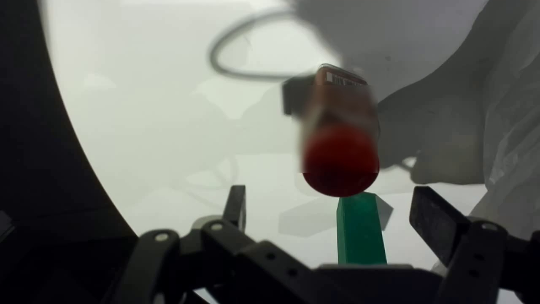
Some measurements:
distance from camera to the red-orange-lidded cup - 0.182 metres
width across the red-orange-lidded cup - 0.047 metres
